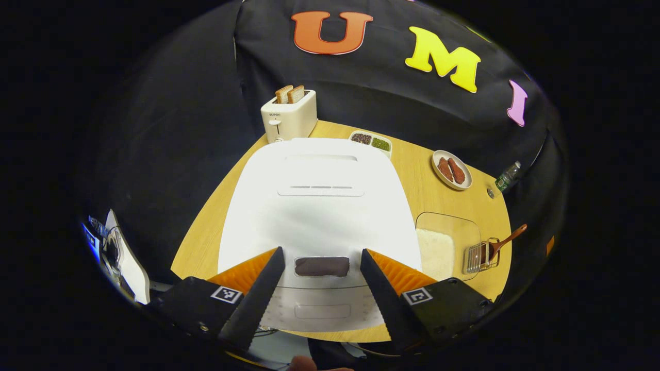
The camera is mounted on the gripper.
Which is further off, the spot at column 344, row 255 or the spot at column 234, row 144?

spot at column 234, row 144

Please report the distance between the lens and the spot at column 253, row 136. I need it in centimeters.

77.1

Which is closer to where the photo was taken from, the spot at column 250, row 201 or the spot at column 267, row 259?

spot at column 267, row 259

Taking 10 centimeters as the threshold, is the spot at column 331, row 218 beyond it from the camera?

yes

